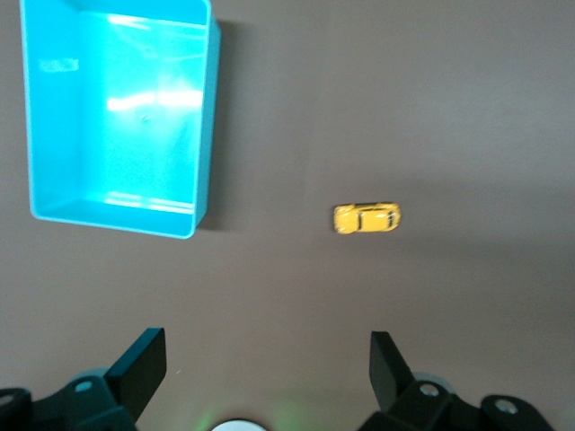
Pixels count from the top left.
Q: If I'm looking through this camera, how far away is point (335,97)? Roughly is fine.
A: 22 in.
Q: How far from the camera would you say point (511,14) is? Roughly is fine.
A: 20 in.
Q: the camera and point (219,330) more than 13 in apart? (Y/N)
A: Y.
